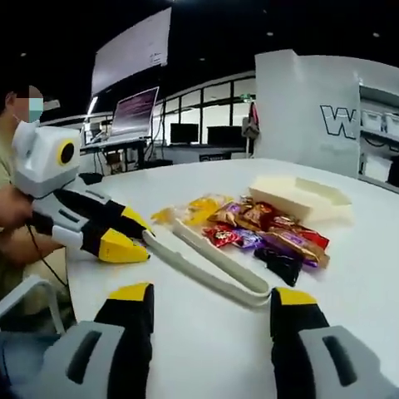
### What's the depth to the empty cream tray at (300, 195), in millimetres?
Looks like 344 millimetres.

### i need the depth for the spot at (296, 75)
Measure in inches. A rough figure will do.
About 76 inches from the camera.

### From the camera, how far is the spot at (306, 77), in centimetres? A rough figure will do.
Close to 188 centimetres.

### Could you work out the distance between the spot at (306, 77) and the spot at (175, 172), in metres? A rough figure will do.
Somewhere around 2.85 metres.

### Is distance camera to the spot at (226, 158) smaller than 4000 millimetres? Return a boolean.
true

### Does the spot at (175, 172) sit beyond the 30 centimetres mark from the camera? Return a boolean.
true

